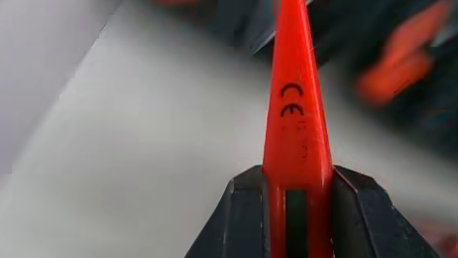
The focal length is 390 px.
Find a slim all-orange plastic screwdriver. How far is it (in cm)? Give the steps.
Pixel: (295, 117)
Opposite edges: (263, 162), (330, 161)
Span in pixels = sqrt((330 - 263)^2 + (162 - 161)^2) = 67 px
Actual span: about 1.5 cm
Depth = focal length * actual span / span in pixels = 390 * 1.5 / 67 = 8.7 cm
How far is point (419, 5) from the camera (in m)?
0.20
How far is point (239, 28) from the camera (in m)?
0.20
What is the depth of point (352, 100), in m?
0.19
